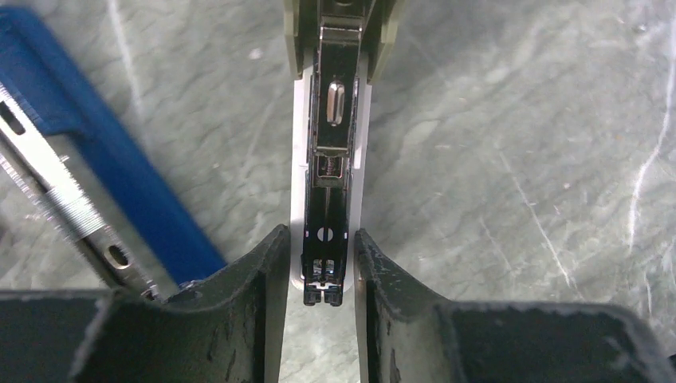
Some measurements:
[request] Left or right: where is the blue stapler at [53, 105] relative to the jaws?
[reply] left
[request] What's the along-axis gap between the gripper tips and the blue stapler at [53, 105] in mm? A rough figure will do.
[reply] 17
